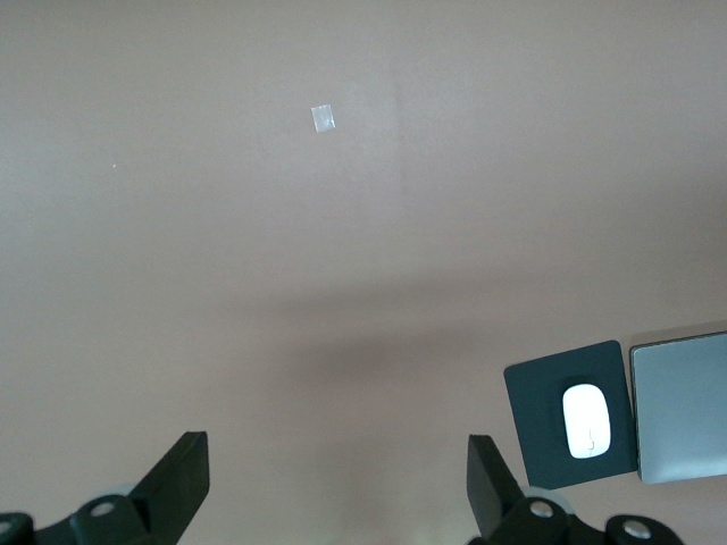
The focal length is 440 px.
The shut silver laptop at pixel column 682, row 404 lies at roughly 23.9 inches from the camera.
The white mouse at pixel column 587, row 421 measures 2.4 inches across.
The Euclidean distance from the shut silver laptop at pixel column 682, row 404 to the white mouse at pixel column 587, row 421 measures 5.3 inches.
